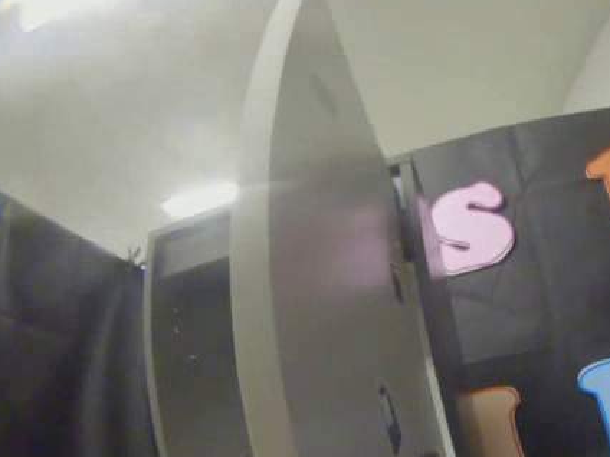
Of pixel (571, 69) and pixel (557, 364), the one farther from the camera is pixel (571, 69).
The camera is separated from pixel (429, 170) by 118.7 cm.
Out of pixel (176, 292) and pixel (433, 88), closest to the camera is pixel (176, 292).
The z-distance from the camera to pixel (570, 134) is 103.8 cm.
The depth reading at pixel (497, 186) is 106.3 cm.
